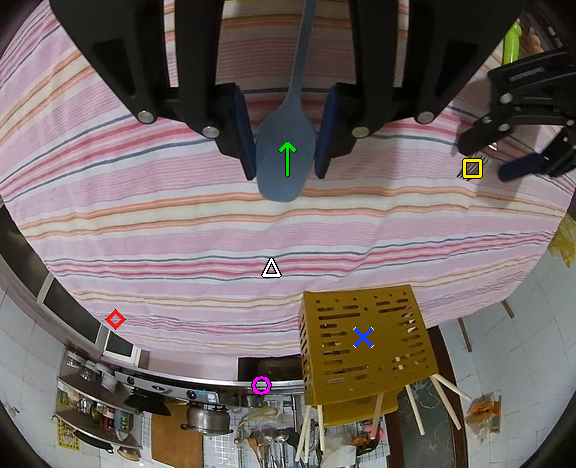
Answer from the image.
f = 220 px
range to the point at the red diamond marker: 282 millimetres
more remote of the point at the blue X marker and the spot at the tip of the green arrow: the point at the blue X marker
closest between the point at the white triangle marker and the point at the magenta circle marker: the point at the white triangle marker
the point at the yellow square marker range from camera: 140 millimetres
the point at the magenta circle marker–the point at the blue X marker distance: 823 millimetres
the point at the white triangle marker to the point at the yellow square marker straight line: 212 millimetres
